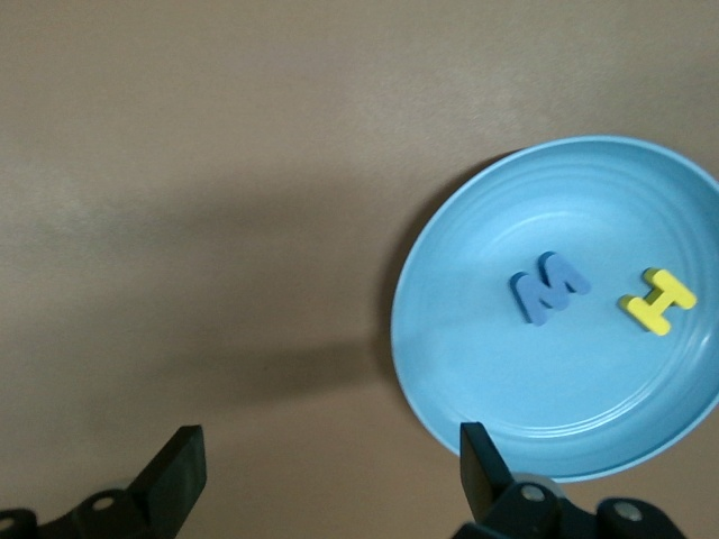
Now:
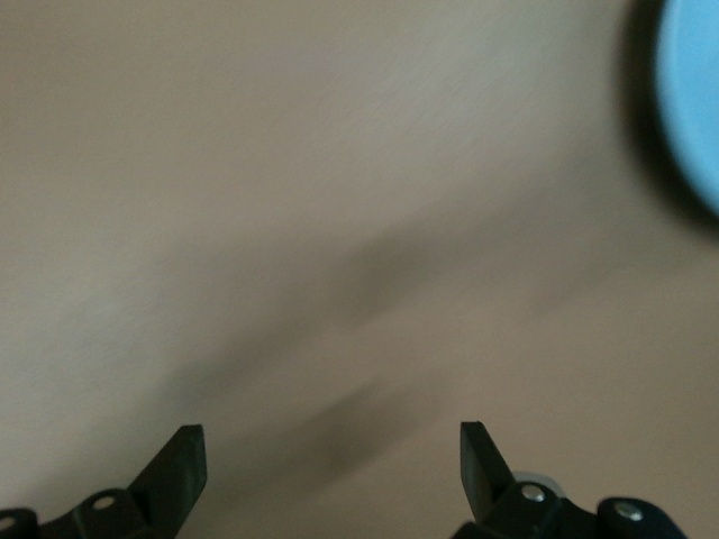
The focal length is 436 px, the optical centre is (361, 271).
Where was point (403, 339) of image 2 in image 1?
[150, 418]
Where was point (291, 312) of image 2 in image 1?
[58, 365]
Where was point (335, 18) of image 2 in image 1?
[159, 140]
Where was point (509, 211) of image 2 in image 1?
[268, 348]
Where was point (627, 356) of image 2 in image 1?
[338, 493]
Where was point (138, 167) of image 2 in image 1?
out of view
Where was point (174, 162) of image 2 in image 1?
out of view
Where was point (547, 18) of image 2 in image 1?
[343, 205]
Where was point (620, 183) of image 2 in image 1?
[368, 358]
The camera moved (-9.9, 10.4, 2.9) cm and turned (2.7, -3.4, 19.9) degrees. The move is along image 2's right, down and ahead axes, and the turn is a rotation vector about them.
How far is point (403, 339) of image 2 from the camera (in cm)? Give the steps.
In image 1: (150, 418)
Lens distortion: small
With the camera's turn undone = (150, 418) rotated by (-2.7, 3.4, -19.9) degrees = (242, 496)
Shift in x = 242 - 403 = -161 px
Pixels from centre = 242 - 361 = -119 px
Depth = (focal length * move right - pixels from centre * move ahead) / shift = (436 * (-9.9) - (-119) * 2.9) / (-161) = (-4316.4 - (-345.1)) / (-161) = -3971.3 / (-161) = 24.7 cm
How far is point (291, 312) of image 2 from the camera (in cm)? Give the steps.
In image 1: (58, 365)
Lens distortion: small
With the camera's turn undone = (58, 365) rotated by (-2.7, 3.4, -19.9) degrees = (142, 474)
Shift in y = 474 - 312 = 162 px
Pixels from centre = 474 - 271 = 203 px
Depth = (focal length * move down - pixels from centre * move ahead) / shift = (436 * 10.4 - 203 * 2.9) / 162 = (4534.4 - 588.7) / 162 = 3945.7 / 162 = 24.4 cm
